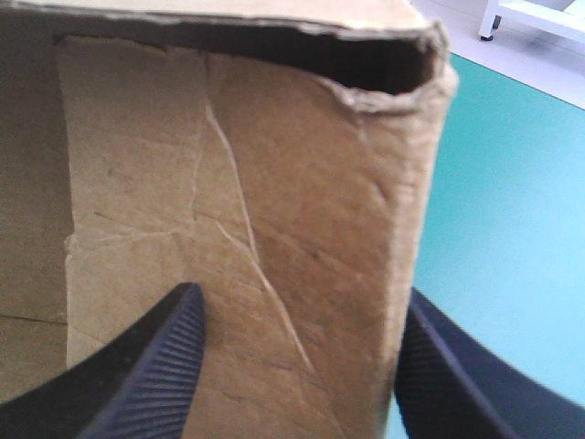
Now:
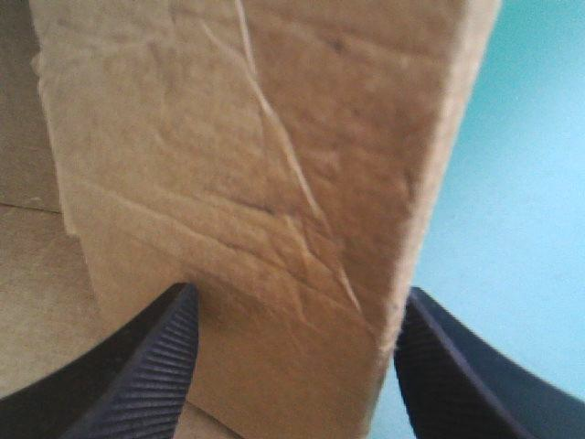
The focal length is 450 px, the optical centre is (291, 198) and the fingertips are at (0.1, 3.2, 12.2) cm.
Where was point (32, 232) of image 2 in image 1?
[58, 343]
